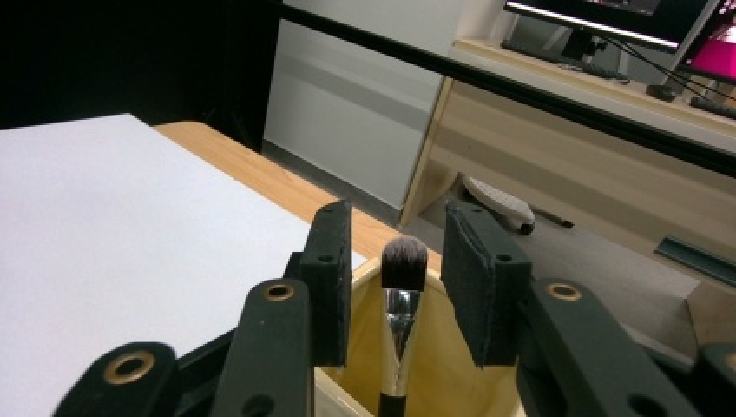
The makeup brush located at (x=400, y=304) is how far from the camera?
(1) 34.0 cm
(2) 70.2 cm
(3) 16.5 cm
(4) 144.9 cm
(3) 16.5 cm
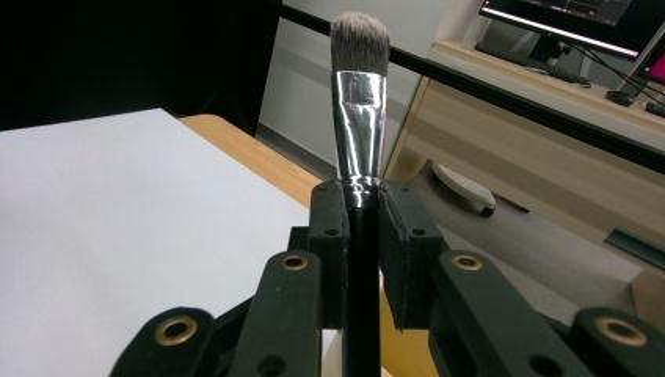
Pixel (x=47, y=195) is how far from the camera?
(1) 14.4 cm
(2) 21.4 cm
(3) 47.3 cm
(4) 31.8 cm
(4) 31.8 cm
